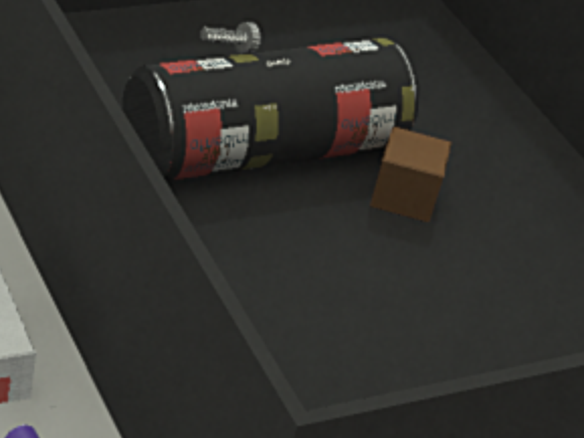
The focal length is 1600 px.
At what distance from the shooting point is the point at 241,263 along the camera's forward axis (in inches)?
28.03

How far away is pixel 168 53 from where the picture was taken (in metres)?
0.83

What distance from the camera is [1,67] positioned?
692 millimetres

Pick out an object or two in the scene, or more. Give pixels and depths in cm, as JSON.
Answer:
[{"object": "can", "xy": [271, 105], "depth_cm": 73.2}]

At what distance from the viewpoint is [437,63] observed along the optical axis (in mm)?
869

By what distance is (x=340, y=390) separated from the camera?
662 millimetres

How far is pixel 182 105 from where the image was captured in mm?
713
